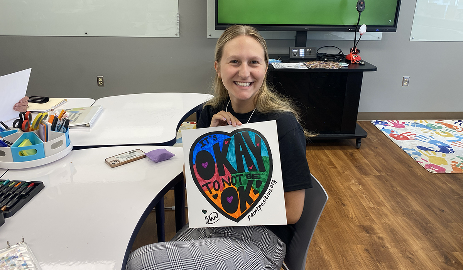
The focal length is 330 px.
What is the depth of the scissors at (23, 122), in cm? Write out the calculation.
Opposite edges: (26, 111), (26, 131)
Physical span across the line of sight ~ 7.3 cm
Span in the image = 131 - 111 = 20 px
Depth = focal length * physical span / span in the image = 330 * 7.3 / 20 = 120.5 cm
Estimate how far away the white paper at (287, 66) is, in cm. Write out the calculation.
Opposite edges: (272, 66), (305, 66)
Physical span across the line of sight ~ 27.9 cm
Span in the image = 305 - 272 = 33 px
Depth = focal length * physical span / span in the image = 330 * 27.9 / 33 = 279.0 cm
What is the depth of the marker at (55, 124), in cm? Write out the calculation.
Opposite edges: (56, 116), (52, 130)
Physical span across the line of sight ~ 5.3 cm
Span in the image = sqrt((56 - 52)**2 + (130 - 116)**2) = 15 px
Depth = focal length * physical span / span in the image = 330 * 5.3 / 15 = 116.6 cm
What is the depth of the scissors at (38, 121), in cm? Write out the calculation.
Opposite edges: (46, 112), (31, 130)
Physical span across the line of sight ~ 8.4 cm
Span in the image = sqrt((46 - 31)**2 + (130 - 112)**2) = 23 px
Depth = focal length * physical span / span in the image = 330 * 8.4 / 23 = 120.5 cm
